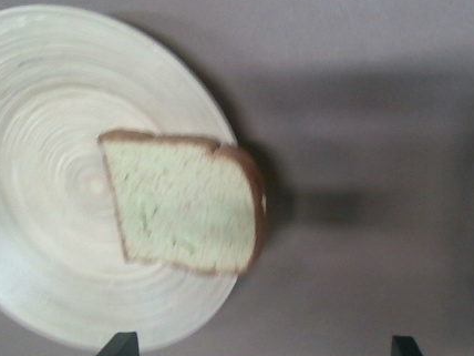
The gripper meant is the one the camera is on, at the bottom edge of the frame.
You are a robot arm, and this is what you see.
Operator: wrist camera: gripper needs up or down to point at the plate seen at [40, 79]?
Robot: Up
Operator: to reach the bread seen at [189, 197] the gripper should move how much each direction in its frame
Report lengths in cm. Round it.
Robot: 7 cm left, 3 cm up and 18 cm forward
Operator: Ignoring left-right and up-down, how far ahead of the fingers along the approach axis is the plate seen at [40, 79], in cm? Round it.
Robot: Around 21 cm
